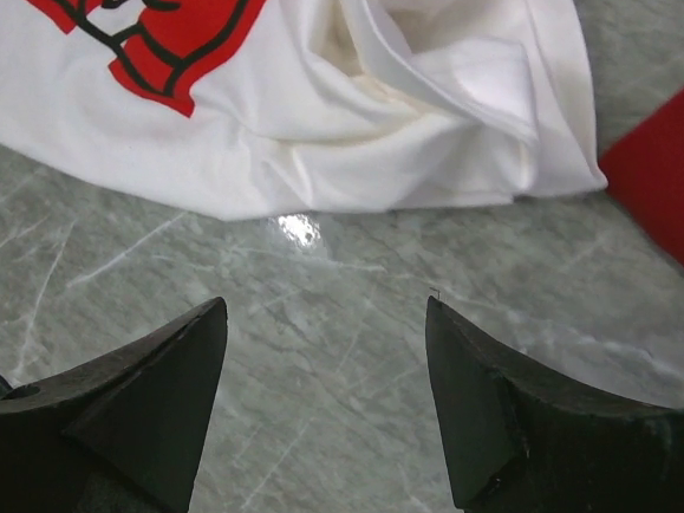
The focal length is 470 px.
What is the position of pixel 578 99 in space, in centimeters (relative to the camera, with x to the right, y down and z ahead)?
(10.5, -7.0, 20.5)

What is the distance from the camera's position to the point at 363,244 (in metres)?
0.254

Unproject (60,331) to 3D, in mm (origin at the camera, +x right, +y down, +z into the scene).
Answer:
(-201, 54, 328)

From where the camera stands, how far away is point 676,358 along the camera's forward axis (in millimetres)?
218

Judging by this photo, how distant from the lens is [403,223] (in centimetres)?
24.6

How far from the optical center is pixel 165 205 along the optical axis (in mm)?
278

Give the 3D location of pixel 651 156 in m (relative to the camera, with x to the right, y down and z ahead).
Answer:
(0.125, -0.040, 0.186)

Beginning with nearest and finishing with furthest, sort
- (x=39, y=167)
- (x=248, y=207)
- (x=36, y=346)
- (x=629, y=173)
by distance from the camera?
(x=629, y=173)
(x=248, y=207)
(x=39, y=167)
(x=36, y=346)

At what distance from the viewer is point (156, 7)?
26.7cm

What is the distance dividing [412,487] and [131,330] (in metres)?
0.204

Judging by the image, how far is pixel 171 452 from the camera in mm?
102

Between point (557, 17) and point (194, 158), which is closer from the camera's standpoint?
point (557, 17)

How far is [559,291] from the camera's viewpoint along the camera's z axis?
22.9 centimetres

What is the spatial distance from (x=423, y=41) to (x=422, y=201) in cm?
7.9

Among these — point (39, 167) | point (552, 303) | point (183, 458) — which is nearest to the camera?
point (183, 458)

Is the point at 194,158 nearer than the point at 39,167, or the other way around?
the point at 194,158

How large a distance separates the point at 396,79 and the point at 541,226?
0.368 ft

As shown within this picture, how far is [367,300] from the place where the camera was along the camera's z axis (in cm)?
25.8

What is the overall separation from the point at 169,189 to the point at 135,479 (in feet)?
0.693

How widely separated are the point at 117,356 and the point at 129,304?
0.229 metres

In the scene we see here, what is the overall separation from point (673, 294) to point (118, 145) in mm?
309

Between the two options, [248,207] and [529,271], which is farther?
[248,207]

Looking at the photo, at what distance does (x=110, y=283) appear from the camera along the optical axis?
307mm
